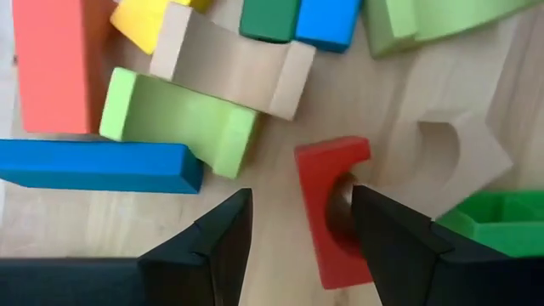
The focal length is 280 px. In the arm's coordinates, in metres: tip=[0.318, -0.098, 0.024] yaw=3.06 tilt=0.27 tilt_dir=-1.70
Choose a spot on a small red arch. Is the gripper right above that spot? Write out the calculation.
Small red arch: at (333, 208)
Spot straight below the gripper: (299, 203)
Gap right in the image ≈ 0.015 m
Gap up in the image ≈ -0.004 m
Image right, in the arm's axes = (cos(yaw), sin(yaw)) = (cos(3.06), sin(3.06)) = (-0.997, 0.082)
Image up, in the arm's axes = (-sin(yaw), cos(yaw)) = (-0.082, -0.997)
Move = gap right * image right + gap up * image up = 0.015 * (-0.997, 0.082) + (-0.004) * (-0.082, -0.997) = (-0.015, 0.005) m
Target = tip + move = (0.318, -0.098) + (-0.015, 0.005) = (0.303, -0.093) m
Distance to move = sqrt((-0.015)^2 + 0.005^2) = 0.016 m
Lined up (within 0.02 m)? 0.016 < 0.02, so yes
